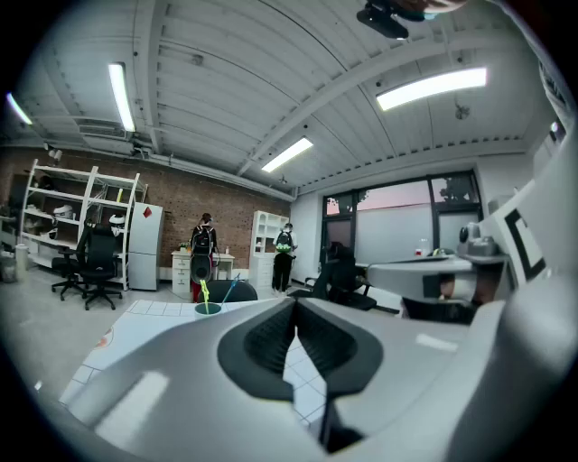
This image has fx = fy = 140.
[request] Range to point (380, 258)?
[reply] Its depth is about 2.63 m.
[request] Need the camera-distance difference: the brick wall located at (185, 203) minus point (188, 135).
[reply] 0.69 m farther.
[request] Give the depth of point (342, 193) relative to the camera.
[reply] I'd say 3.43 m.
